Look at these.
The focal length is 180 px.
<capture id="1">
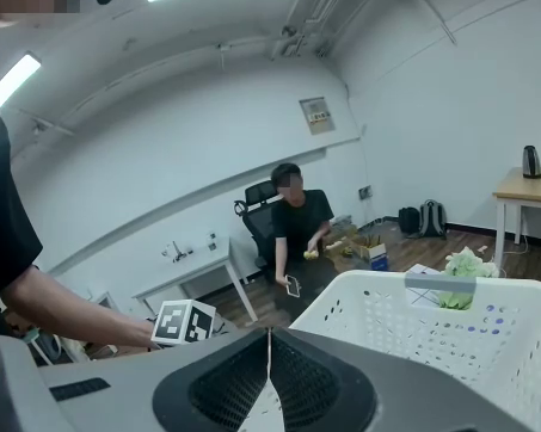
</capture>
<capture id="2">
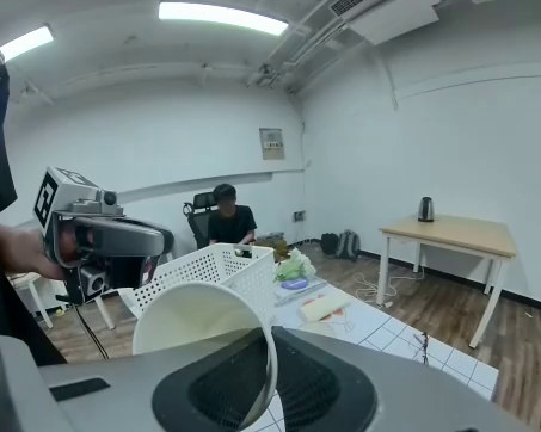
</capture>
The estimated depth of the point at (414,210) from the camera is 1.90m.
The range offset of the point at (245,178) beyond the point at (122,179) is 0.86m.
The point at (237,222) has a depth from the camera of 1.61m.
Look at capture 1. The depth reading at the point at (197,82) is 2.15m.
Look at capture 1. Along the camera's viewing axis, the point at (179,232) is 2.27m out.
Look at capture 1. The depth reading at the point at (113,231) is 2.01m.
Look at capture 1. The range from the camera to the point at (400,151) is 2.16m.
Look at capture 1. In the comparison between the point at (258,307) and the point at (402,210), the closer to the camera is the point at (258,307).
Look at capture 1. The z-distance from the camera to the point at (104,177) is 1.94m.
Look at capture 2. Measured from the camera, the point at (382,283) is 1.42m away.
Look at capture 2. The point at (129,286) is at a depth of 0.19m.
